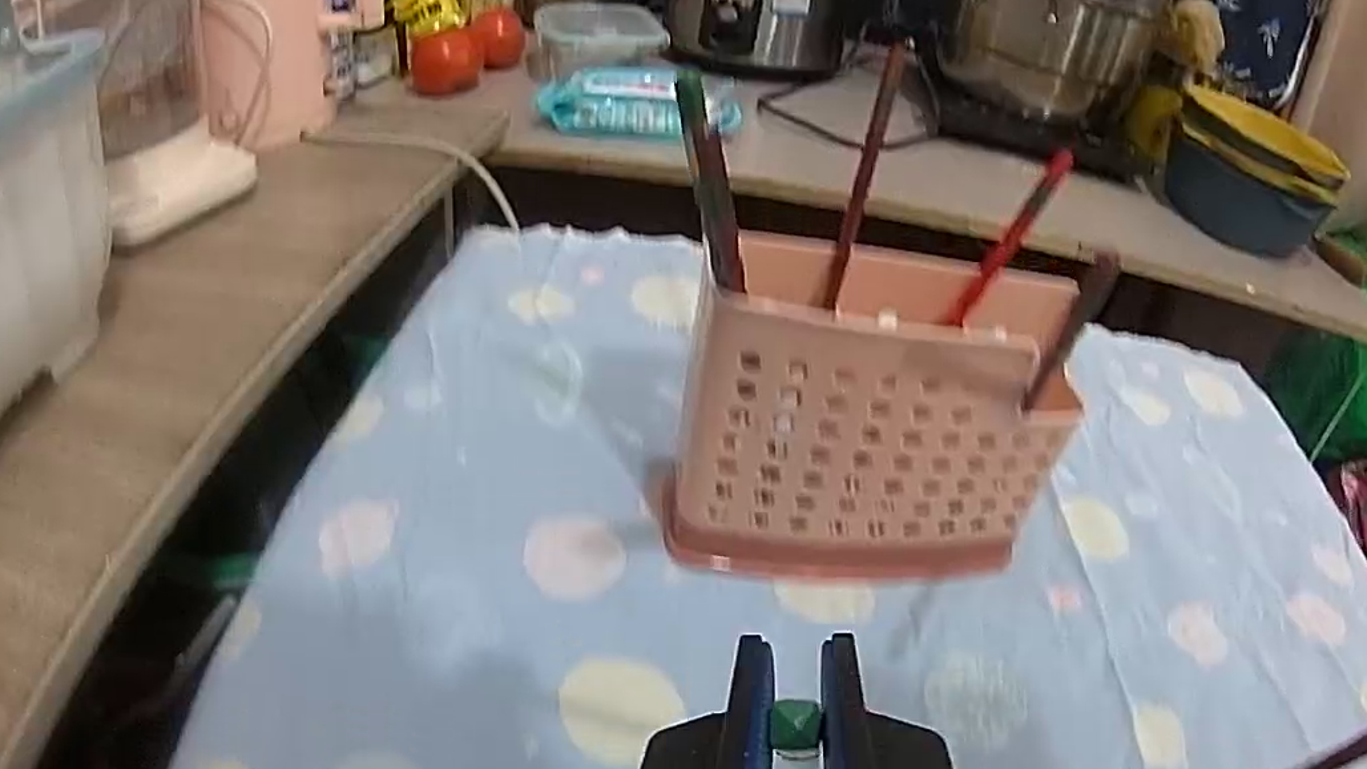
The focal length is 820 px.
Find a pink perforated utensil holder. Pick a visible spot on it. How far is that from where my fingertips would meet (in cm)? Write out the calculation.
Where the fingertips would meet: at (794, 657), depth ≈ 13.1 cm
Pink perforated utensil holder: at (871, 437), depth ≈ 34.9 cm
Forward = object depth - fingertip depth = 34.9 - 13.1 = 21.8 cm
Right of the fingertips ≈ 3.3 cm
Down from the fingertips ≈ -3.8 cm
Total distance = √(forward² + right² + down²) = √(21.8² + 3.3² + (-3.8)²) = 22.4 cm
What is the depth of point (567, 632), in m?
0.344
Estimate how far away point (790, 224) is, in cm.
81.9
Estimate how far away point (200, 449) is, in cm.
32.2
